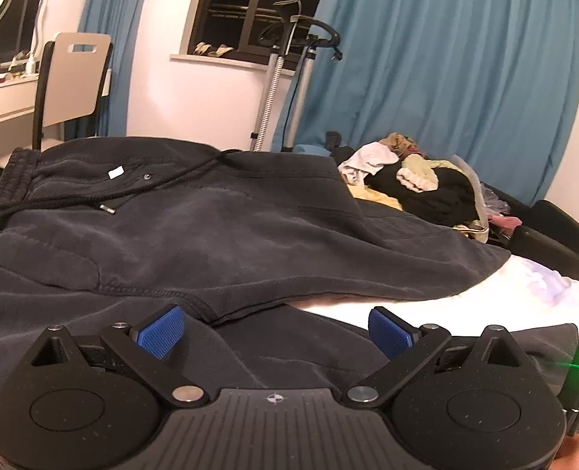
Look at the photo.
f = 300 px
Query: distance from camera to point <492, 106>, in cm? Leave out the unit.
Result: 120.3
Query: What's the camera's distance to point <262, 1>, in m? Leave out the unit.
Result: 1.255
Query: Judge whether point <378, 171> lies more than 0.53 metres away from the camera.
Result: Yes.
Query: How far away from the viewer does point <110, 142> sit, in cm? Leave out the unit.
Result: 35.7
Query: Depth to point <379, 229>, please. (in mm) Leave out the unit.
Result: 454
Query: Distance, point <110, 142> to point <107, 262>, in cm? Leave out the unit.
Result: 23.2
